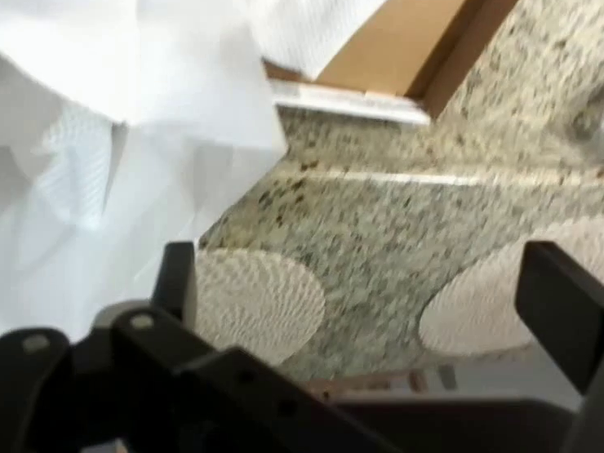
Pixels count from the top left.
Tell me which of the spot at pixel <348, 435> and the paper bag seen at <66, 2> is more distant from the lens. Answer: the paper bag seen at <66, 2>
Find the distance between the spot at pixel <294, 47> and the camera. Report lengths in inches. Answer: 23.6 in
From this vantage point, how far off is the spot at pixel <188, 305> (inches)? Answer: 5.2 in
